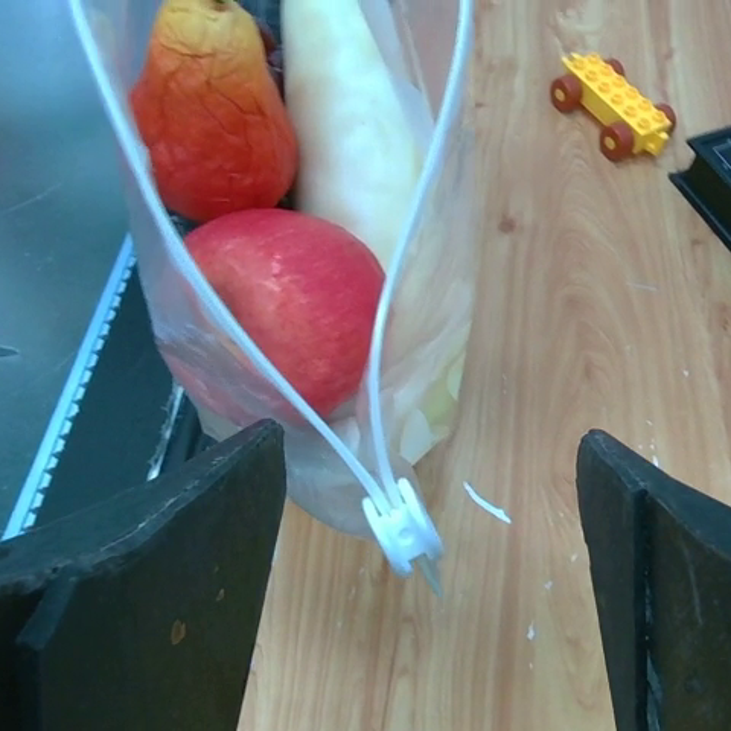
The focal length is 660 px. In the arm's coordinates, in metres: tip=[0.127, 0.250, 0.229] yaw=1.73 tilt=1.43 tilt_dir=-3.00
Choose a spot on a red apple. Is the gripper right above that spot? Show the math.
Red apple: pixel (290, 270)
Going straight down, the gripper lands at: (391, 619)
Error right in the image ≈ -0.040 m
Error up in the image ≈ 0.057 m
Image right, in the arm's axes = (cos(yaw), sin(yaw)) = (cos(1.73), sin(1.73)) = (-0.159, 0.987)
Image up, in the arm's axes = (-sin(yaw), cos(yaw)) = (-0.987, -0.159)
Move = error right * image right + error up * image up = -0.040 * (-0.159, 0.987) + 0.057 * (-0.987, -0.159) = (-0.050, -0.049) m
New position = tip + move = (0.127, 0.250) + (-0.050, -0.049) = (0.077, 0.201) m
Distance to move = sqrt((-0.050)^2 + (-0.049)^2) = 0.070 m
Lined up (within 0.02 m)? 0.070 >= 0.02, so no
